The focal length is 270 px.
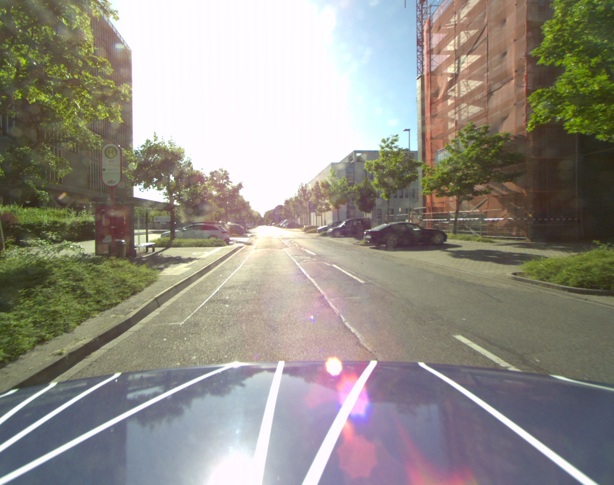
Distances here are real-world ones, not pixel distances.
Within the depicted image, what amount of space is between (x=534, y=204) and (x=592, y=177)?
4.78 meters

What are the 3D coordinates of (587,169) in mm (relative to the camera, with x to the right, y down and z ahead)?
(17607, -4715, 18903)

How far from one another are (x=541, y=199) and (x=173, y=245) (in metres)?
21.7

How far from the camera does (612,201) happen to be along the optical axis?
63.2ft

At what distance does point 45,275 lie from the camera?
429 cm

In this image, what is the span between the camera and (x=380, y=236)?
1508 centimetres

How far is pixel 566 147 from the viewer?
57.4ft

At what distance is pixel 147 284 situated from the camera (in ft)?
19.9

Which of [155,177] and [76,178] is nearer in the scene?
[155,177]

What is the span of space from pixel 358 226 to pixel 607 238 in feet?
53.1

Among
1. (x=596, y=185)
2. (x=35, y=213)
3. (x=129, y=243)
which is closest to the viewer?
(x=129, y=243)

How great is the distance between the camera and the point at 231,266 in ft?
34.6

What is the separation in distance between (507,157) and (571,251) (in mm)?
6428

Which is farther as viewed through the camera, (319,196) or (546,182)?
(319,196)

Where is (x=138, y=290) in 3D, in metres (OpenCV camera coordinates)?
(-3.66, 1.04, 5.60)

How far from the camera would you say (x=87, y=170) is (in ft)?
97.6

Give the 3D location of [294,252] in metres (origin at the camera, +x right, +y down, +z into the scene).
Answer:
(-0.79, 0.53, 14.46)

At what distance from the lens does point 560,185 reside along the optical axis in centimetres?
1750

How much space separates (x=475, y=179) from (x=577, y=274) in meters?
14.1

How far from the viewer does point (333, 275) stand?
8.47 metres

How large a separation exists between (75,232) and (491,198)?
28683 millimetres

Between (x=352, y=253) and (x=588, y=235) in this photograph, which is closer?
(x=352, y=253)

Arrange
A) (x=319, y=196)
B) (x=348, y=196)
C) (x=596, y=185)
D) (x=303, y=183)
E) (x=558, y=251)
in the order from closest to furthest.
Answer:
(x=558, y=251) < (x=596, y=185) < (x=348, y=196) < (x=319, y=196) < (x=303, y=183)
